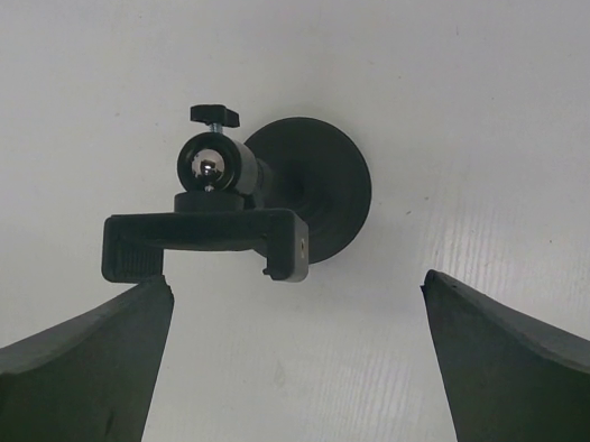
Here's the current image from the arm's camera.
The camera is separated from the spot at (98, 419) by 9.5 cm.
The distance between the lens and the spot at (532, 258) is 30.7 cm.
The real-world distance between the spot at (175, 431) and the spot at (98, 419) is approximately 30.4 cm.
Seen from the camera, the spot at (51, 364) lies at a depth of 7.9 cm.
